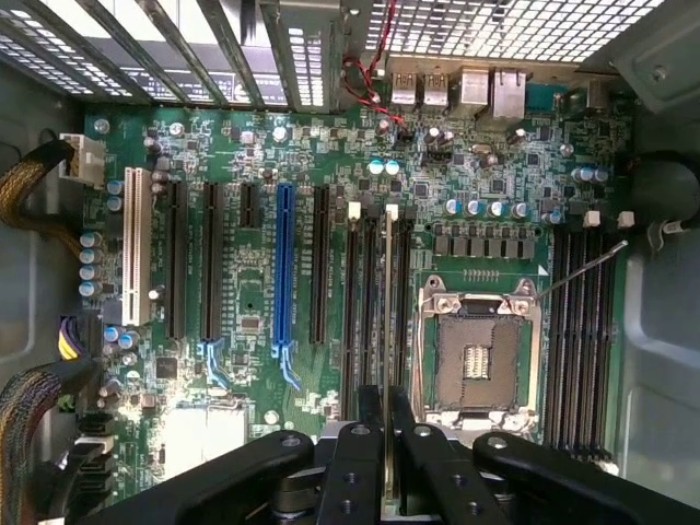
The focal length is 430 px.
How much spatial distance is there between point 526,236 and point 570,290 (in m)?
0.04

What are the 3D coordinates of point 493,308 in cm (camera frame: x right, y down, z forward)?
(8.6, 2.5, 25.5)

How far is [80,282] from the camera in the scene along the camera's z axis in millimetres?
246

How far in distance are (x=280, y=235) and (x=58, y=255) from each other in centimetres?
12.0

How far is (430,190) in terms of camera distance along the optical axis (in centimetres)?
25.3

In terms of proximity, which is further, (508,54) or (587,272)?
(587,272)

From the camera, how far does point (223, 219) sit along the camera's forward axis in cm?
24.2

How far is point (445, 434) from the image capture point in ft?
0.38

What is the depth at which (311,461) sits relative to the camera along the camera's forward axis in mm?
98

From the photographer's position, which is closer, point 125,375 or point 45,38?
point 45,38

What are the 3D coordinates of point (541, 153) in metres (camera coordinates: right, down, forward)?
(0.115, -0.068, 0.255)

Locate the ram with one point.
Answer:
(387, 317)

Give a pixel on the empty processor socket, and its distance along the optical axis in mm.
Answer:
[476, 350], 256 mm

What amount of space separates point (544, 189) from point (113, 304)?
0.848 ft

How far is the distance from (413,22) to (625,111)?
0.523 ft

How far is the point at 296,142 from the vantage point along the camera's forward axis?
0.25 metres

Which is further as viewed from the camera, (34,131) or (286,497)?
(34,131)

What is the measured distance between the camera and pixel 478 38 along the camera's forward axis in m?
0.19

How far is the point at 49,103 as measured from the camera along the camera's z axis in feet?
0.73
